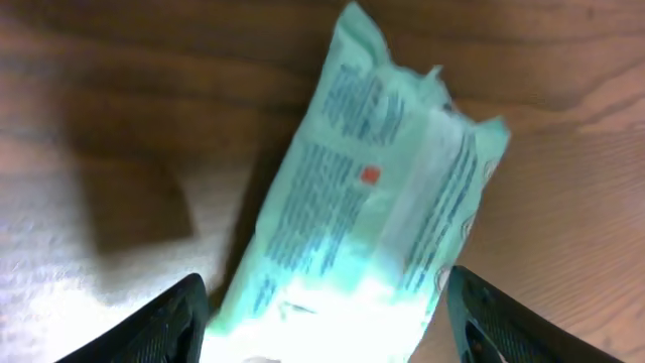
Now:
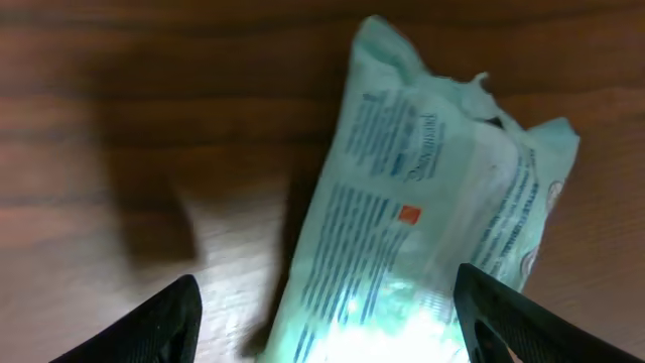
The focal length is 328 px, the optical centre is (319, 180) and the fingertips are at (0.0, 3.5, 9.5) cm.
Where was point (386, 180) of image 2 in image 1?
[354, 142]
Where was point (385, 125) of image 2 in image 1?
[357, 93]
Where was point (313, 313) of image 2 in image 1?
[278, 262]
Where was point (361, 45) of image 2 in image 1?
[342, 26]
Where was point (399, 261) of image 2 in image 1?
[360, 219]
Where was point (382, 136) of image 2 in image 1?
[354, 102]
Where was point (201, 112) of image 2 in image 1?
[183, 65]
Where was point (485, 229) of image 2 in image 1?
[434, 194]
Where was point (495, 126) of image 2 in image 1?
[447, 108]
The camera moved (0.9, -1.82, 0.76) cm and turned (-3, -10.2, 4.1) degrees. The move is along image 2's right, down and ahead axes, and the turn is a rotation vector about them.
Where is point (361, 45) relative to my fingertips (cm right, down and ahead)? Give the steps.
In image 1: (342, 26)
Lens distortion: small
Without the rotation = (342, 26) rotated by (3, 10.2, -4.1) degrees = (391, -3)
Shift in y = -3 - 45 = -48 px
Pixels from centre = -3 - 180 = -183 px
Depth = (focal length · move down - pixels from centre · move ahead) / shift = (328 · (-1.82) - (-183) · 0.76) / (-48) = (-596.96 - (-139.08)) / (-48) = -457.88 / (-48) = 9.5 cm
Right of the camera = (x - centre x) · depth / focal length = (361 - 319) · 9.5 / 328 = 1.2 cm
Down from the camera = (y - centre y) · depth / focal length = (45 - 180) · 9.5 / 328 = -3.9 cm
Offset = (right, down, depth) - fingertips = (1.2, -3.9, 9.5) - (0.0, 3.5, 9.5) = (1.2, -7.4, 0.0) cm
Between the fingers? no
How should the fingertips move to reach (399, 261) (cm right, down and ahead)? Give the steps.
In image 1: (360, 219)
Lens distortion: small
Without the rotation = (360, 219) rotated by (3, 10.2, -4.1) degrees = (423, 198)
Shift in y = 198 - 261 = -63 px
Pixels from centre = 198 - 180 = 18 px
Depth = (focal length · move down - pixels from centre · move ahead) / shift = (328 · (-1.82) - 18 · 0.76) / (-63) = (-596.96 - 13.68) / (-63) = -610.64 / (-63) = 9.7 cm
Right of the camera = (x - centre x) · depth / focal length = (399 - 319) · 9.7 / 328 = 2.4 cm
Down from the camera = (y - centre y) · depth / focal length = (261 - 180) · 9.7 / 328 = 2.4 cm
Offset = (right, down, depth) - fingertips = (2.4, 2.4, 9.7) - (0.0, 3.5, 9.5) = (2.4, -1.1, 0.2) cm
Between the fingers? maybe
